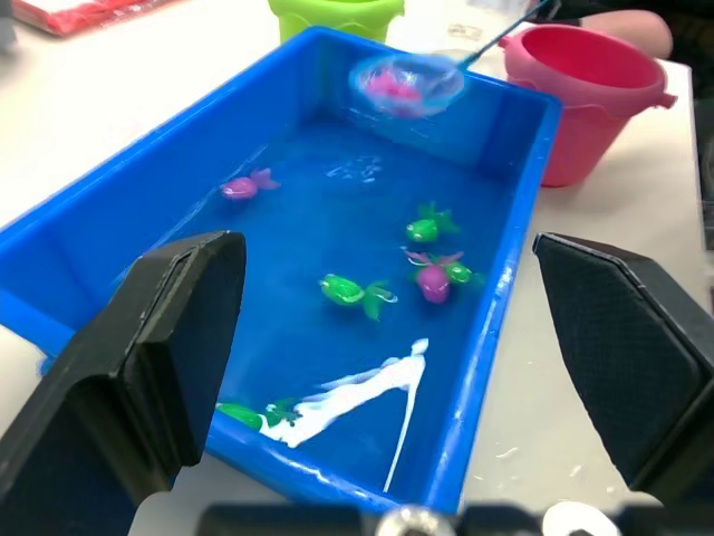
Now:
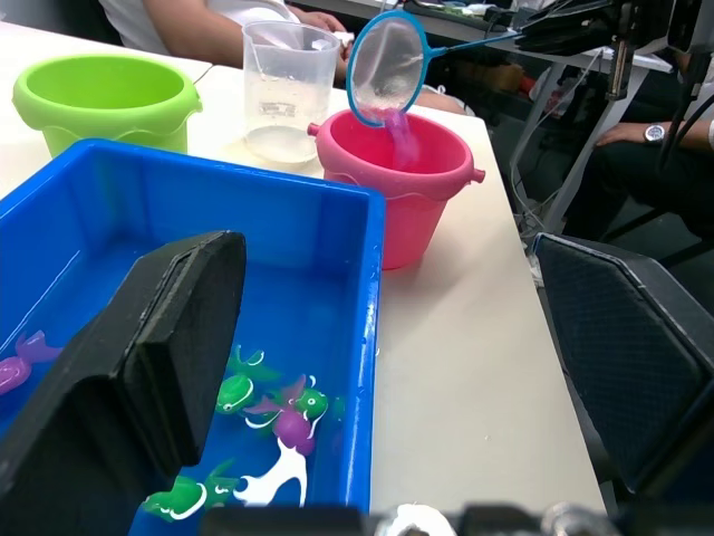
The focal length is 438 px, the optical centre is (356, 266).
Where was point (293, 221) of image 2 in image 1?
[470, 119]
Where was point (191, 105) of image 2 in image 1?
[396, 8]
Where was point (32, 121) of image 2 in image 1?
[276, 7]
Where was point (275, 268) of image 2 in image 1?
[444, 162]
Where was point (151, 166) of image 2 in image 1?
[359, 56]
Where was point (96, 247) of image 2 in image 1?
[305, 120]
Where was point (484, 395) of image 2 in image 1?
hidden
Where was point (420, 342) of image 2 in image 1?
hidden
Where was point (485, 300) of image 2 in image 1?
[643, 234]
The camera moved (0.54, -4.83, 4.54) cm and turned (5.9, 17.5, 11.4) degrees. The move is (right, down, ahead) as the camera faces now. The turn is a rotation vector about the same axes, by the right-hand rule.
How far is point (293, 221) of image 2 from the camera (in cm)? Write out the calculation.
Same point in image 1: (470, 119)
Lens distortion: small
Without the rotation = (470, 119) rotated by (-5.9, -17.5, -11.4) degrees = (308, 165)
Disparity in y = 165 - 221 = -56 px
Pixels from centre = 165 - 266 = -101 px
Depth = (focal length · move down - pixels from centre · move ahead) / disparity = (438 · (-4.83) - (-101) · 4.54) / (-56) = (-2115.54 - (-458.54)) / (-56) = -1657 / (-56) = 29.6 cm
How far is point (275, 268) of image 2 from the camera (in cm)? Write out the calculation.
Same point in image 1: (444, 162)
Lens distortion: small
Without the rotation = (444, 162) rotated by (-5.9, -17.5, -11.4) degrees = (292, 208)
Disparity in y = 208 - 268 = -60 px
Pixels from centre = 208 - 266 = -58 px
Depth = (focal length · move down - pixels from centre · move ahead) / disparity = (438 · (-4.83) - (-58) · 4.54) / (-60) = (-2115.54 - (-263.32)) / (-60) = -1852.22 / (-60) = 30.9 cm
